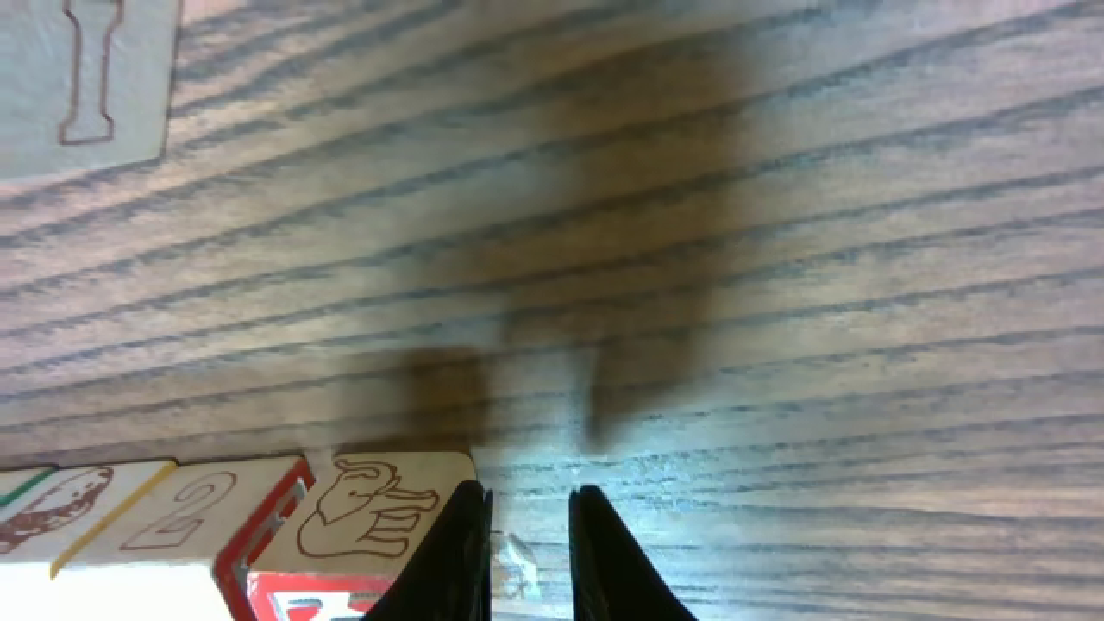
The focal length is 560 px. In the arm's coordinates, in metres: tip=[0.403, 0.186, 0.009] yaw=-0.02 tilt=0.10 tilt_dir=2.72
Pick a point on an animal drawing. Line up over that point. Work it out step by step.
Animal drawing: at (373, 501)
Where the gripper would land: (553, 461)
Offset right in the picture ≈ -0.030 m
Offset up in the picture ≈ 0.000 m
Picture right, in the arm's axes = (cos(yaw), sin(yaw)) = (cos(-0.02), sin(-0.02)) = (1.000, -0.020)
Picture up, in the arm's axes = (-sin(yaw), cos(yaw)) = (0.020, 1.000)
Move = offset right × picture right + offset up × picture up = -0.030 × (1.000, -0.020) + 0.000 × (0.020, 1.000) = (-0.030, 0.001) m
Target = tip + move = (0.403, 0.186) + (-0.030, 0.001) = (0.373, 0.187) m
Length of the move = √((-0.030)² + 0.001²) = 0.030 m
Lined up already (within 0.02 m)? 0.030 ≥ 0.02, so no
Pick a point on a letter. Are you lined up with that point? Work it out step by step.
Letter: at (87, 78)
Where the gripper would land: (553, 461)
Offset right in the picture ≈ -0.062 m
Offset up in the picture ≈ 0.068 m
Picture right, in the arm's axes = (cos(yaw), sin(yaw)) = (cos(-0.02), sin(-0.02)) = (1.000, -0.020)
Picture up, in the arm's axes = (-sin(yaw), cos(yaw)) = (0.020, 1.000)
Move = offset right × picture right + offset up × picture up = -0.062 × (1.000, -0.020) + 0.068 × (0.020, 1.000) = (-0.061, 0.069) m
Target = tip + move = (0.403, 0.186) + (-0.061, 0.069) = (0.342, 0.255) m
Length of the move = √((-0.061)² + 0.069²) = 0.092 m
Lined up (within 0.02 m)? 0.092 ≥ 0.02, so no
